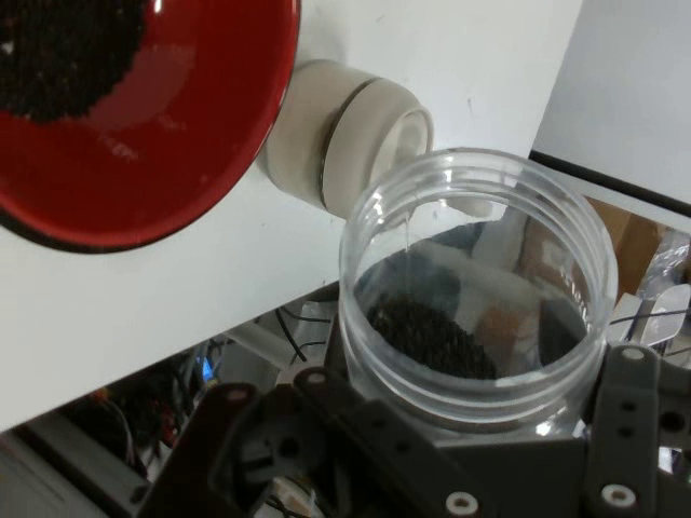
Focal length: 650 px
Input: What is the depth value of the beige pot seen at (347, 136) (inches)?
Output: 13.3 inches
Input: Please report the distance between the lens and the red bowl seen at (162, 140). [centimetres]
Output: 27.8 centimetres
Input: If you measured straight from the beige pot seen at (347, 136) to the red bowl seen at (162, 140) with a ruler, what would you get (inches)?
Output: 3.9 inches
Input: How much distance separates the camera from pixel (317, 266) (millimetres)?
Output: 497 millimetres
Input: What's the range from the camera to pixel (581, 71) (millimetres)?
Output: 1116 millimetres
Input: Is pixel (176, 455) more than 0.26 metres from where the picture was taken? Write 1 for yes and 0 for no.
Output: 0
